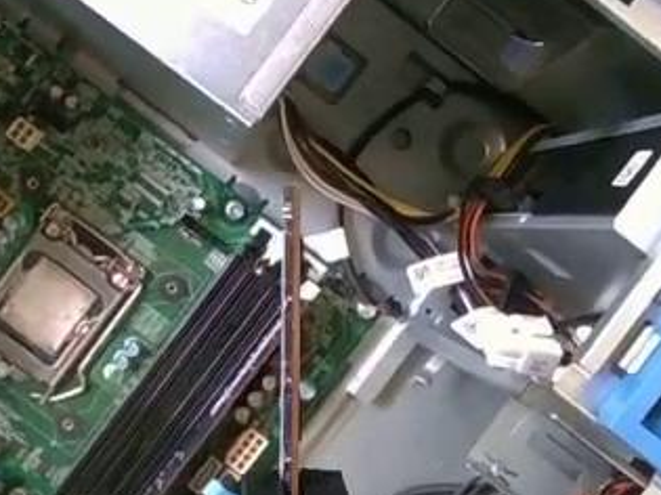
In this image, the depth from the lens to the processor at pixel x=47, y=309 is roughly 34.2 cm.
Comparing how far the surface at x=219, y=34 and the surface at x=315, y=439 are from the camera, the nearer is the surface at x=219, y=34.
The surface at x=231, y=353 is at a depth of 35.2 cm.
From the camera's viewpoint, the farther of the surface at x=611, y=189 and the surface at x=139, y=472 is the surface at x=139, y=472.
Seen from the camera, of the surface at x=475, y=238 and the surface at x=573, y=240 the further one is the surface at x=475, y=238.
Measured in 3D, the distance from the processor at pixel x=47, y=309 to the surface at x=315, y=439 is 13.6 cm.
